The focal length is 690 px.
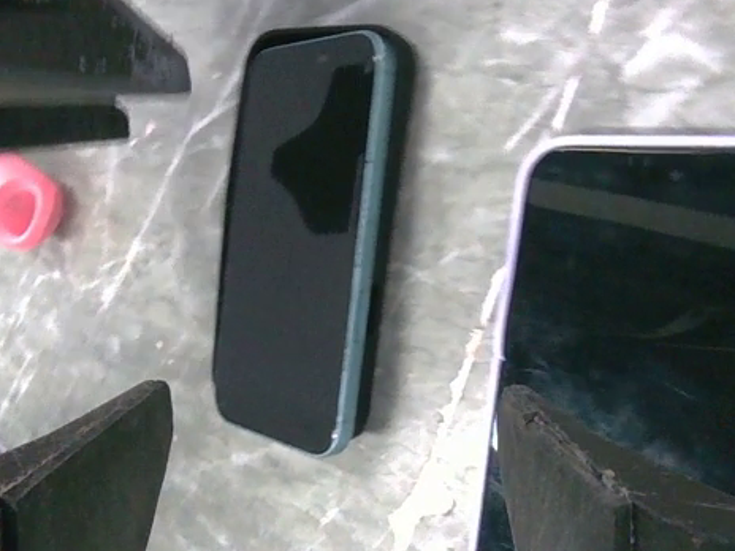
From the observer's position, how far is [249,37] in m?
0.29

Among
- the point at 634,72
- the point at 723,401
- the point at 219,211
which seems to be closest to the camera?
the point at 723,401

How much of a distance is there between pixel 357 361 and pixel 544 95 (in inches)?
4.14

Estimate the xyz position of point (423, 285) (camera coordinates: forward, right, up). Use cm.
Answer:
(24.2, 2.0, -0.4)

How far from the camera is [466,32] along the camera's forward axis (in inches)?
9.20

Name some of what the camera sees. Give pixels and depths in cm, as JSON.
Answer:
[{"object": "lilac-cased phone", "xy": [643, 347], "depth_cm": 18.8}]

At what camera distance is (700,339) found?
0.18 meters

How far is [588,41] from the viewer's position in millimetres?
210

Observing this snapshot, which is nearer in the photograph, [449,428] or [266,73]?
[449,428]

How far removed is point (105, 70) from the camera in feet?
0.60

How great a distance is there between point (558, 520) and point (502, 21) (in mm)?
173

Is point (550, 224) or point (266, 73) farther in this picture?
point (266, 73)

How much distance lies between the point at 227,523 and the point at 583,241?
19.9 centimetres

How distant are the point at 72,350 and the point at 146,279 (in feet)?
0.25

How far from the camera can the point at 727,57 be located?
0.19 metres

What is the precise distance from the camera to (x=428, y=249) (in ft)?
0.79

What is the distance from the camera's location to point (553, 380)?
0.20m

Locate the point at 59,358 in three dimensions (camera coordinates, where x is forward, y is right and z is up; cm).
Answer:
(37.2, -16.9, -4.6)
